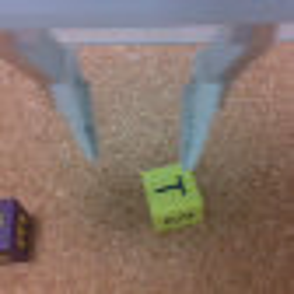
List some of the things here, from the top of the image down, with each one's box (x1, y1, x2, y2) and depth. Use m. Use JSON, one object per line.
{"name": "yellow-green letter cube", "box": [144, 164, 203, 231], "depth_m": 0.251}
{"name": "purple letter cube", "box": [0, 200, 32, 262], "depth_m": 0.254}

